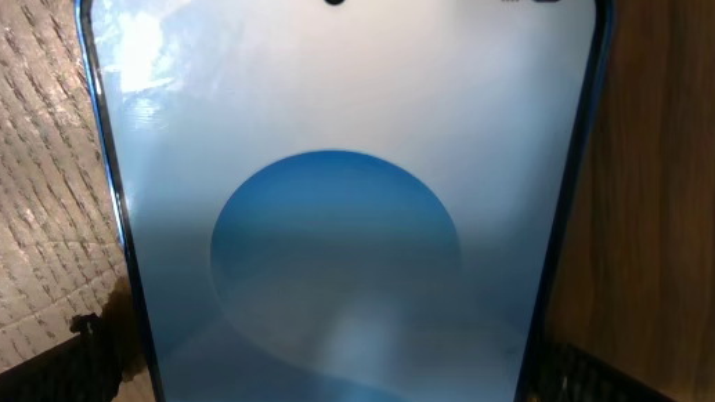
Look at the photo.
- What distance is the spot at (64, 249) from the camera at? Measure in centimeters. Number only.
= 8.6
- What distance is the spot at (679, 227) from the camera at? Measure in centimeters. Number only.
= 8.6
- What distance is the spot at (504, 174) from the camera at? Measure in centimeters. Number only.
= 7.4
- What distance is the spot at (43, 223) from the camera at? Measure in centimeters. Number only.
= 8.4
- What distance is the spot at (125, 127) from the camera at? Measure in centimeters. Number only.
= 6.8
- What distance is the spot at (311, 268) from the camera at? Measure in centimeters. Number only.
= 8.0
